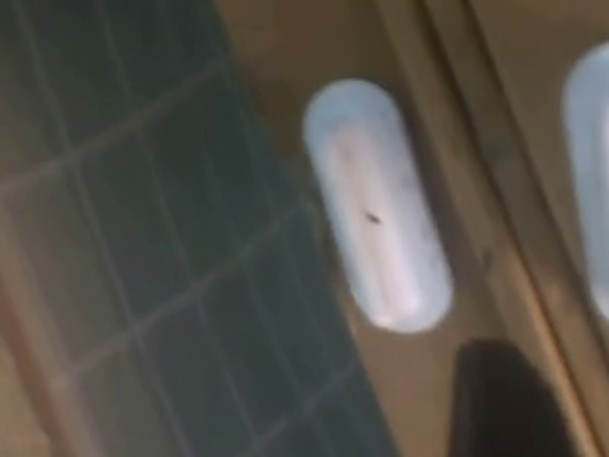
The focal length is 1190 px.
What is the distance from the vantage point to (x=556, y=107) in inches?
6.26

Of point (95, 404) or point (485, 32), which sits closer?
point (485, 32)

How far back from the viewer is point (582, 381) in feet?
0.558

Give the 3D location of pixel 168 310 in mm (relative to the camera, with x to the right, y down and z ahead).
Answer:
(-25, 15, 215)

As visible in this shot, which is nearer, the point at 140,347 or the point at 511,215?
the point at 511,215

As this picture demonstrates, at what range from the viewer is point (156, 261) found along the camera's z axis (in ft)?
0.701

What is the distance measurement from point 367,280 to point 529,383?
0.242ft

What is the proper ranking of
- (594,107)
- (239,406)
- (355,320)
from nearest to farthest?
(594,107) < (355,320) < (239,406)

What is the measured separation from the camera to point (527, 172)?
164 millimetres

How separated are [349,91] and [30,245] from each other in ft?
0.266

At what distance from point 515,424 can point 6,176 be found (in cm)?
14.9

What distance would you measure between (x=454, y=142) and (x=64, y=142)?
81 mm

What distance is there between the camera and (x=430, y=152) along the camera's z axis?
17.2 cm

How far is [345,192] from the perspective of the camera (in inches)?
6.83

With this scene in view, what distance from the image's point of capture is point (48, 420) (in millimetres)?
232

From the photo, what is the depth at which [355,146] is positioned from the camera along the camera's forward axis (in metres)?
0.173

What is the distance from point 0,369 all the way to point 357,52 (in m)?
0.106

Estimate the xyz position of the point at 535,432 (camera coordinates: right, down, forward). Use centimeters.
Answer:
(1.8, 1.6, 9.4)

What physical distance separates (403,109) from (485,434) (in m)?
0.085

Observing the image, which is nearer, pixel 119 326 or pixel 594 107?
pixel 594 107

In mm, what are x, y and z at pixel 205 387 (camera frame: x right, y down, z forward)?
(-18, 29, 216)

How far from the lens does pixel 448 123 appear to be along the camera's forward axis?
0.550 ft

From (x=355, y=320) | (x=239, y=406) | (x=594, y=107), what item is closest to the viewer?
(x=594, y=107)
